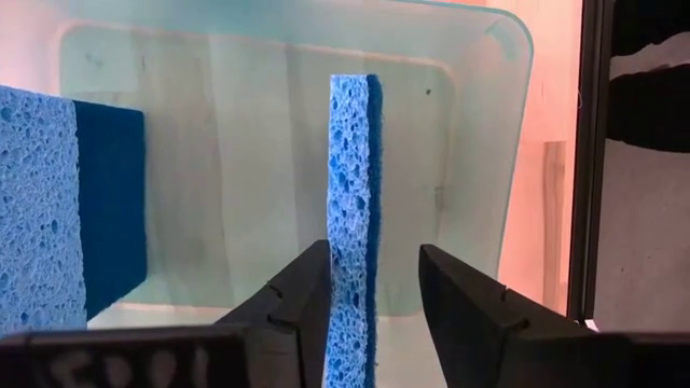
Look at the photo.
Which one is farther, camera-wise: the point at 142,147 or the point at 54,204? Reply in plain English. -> the point at 142,147
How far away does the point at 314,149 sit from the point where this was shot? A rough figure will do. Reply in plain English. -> Depth: 0.22 m.
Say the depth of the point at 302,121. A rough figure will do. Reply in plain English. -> 0.21 m, roughly.
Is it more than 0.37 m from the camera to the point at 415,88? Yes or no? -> No
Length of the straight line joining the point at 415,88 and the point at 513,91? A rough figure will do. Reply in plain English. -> About 0.06 m apart.
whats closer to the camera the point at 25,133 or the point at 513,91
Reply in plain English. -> The point at 25,133, by the look of it.
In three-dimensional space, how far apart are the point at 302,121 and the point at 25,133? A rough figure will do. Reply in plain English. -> My estimate is 0.13 m.
